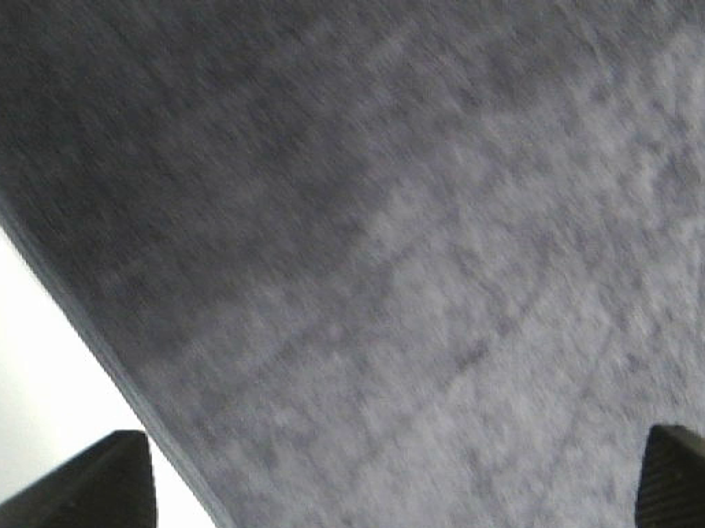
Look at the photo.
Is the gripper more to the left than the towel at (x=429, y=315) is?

yes

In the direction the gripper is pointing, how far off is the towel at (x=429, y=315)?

The towel at (x=429, y=315): 15.3 cm.

